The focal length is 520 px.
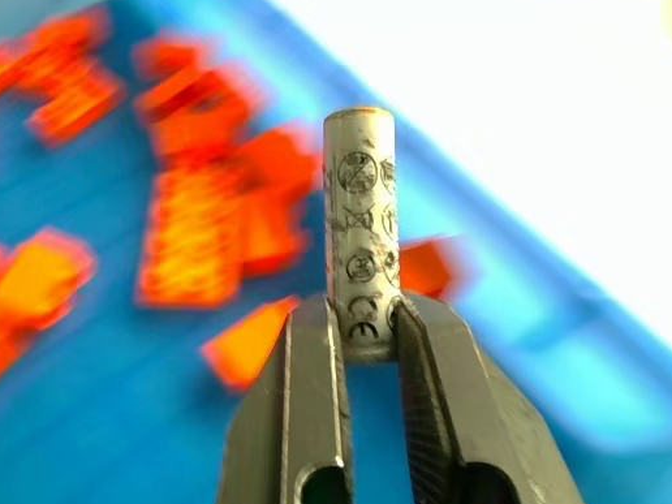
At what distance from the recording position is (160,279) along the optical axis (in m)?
0.197

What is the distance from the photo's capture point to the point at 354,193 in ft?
0.321

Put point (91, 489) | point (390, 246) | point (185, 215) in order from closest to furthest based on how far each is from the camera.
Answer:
point (390, 246)
point (91, 489)
point (185, 215)

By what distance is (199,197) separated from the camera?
213 mm

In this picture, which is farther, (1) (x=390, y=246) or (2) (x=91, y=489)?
(2) (x=91, y=489)

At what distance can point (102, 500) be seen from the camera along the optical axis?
0.551 feet

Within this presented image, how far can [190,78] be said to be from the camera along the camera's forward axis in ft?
0.796

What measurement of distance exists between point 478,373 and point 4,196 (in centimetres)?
22.6

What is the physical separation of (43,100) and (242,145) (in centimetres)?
10.7

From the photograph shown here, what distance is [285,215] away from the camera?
0.696 ft

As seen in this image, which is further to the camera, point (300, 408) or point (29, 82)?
point (29, 82)

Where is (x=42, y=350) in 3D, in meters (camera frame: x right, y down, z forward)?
(-0.110, 0.037, 0.187)

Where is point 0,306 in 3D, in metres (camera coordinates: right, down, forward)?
(-0.123, 0.020, 0.183)

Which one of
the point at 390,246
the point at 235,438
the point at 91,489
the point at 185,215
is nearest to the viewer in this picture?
the point at 235,438

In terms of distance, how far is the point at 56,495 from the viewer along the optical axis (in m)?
0.167

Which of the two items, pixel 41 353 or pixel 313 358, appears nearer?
pixel 313 358

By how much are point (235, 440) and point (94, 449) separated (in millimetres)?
142

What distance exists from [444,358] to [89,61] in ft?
0.844

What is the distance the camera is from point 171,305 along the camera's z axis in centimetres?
19.8

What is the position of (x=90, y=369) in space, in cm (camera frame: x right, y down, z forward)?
(-9.1, 4.4, 18.6)

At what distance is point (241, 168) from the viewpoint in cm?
22.1

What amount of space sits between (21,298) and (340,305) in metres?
0.148

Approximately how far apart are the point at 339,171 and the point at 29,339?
0.154 metres
